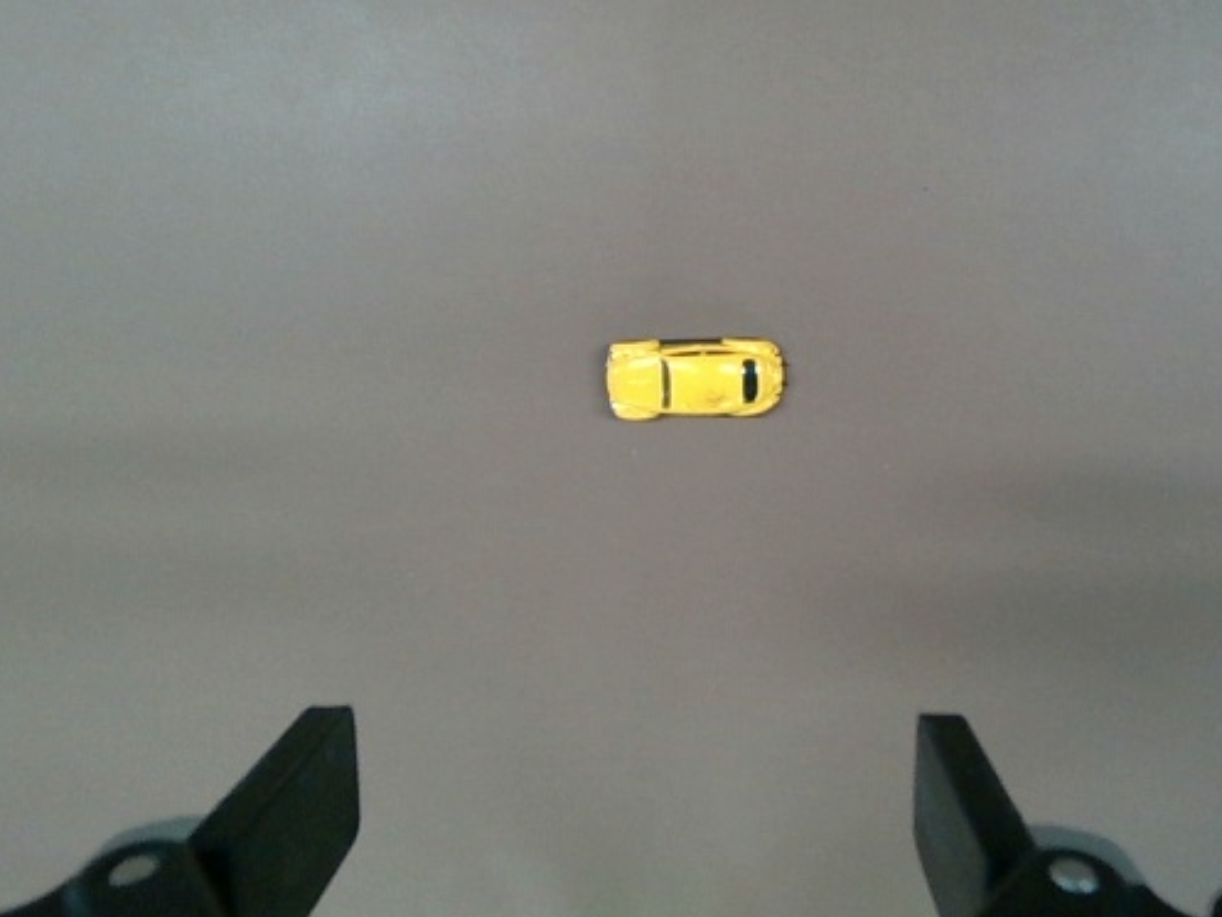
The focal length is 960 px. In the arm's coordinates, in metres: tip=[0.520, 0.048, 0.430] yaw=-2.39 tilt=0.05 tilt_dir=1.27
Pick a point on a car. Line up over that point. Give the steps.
Car: pixel (692, 379)
Spot straight below the gripper: (713, 391)
Gap right in the picture ≈ -0.013 m
Gap up in the picture ≈ 0.007 m
Picture right, in the arm's axes = (cos(yaw), sin(yaw)) = (cos(-2.39), sin(-2.39)) = (-0.731, -0.683)
Picture up, in the arm's axes = (-sin(yaw), cos(yaw)) = (0.683, -0.731)
Move = gap right × picture right + gap up × picture up = -0.013 × (-0.731, -0.683) + 0.007 × (0.683, -0.731) = (0.014, 0.004) m
Target = tip + move = (0.520, 0.048) + (0.014, 0.004) = (0.534, 0.052) m
Length of the move = √(0.014² + 0.004²) = 0.015 m
Lined up already (within 0.02 m)? 0.015 < 0.02, so yes
